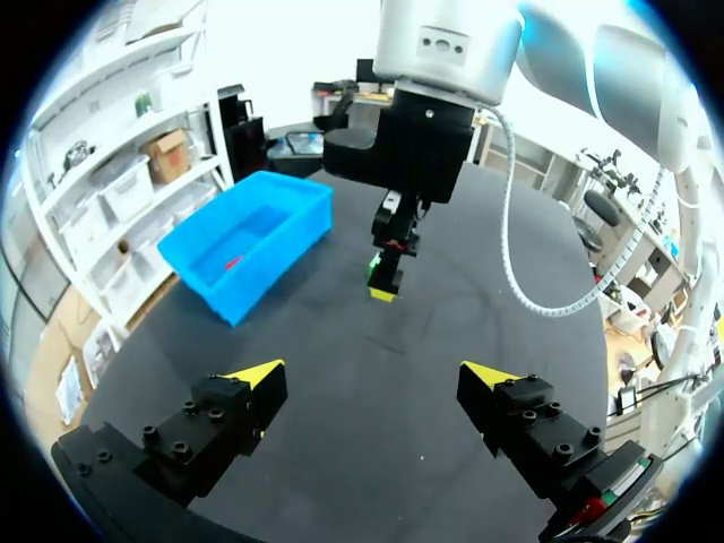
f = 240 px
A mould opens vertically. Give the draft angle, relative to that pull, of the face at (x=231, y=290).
approximately 5 degrees
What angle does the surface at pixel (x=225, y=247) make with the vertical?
approximately 86 degrees
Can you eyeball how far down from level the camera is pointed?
approximately 47 degrees
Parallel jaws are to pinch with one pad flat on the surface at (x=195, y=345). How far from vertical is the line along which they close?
approximately 0 degrees
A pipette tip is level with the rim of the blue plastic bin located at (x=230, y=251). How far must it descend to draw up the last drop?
approximately 0.069 meters
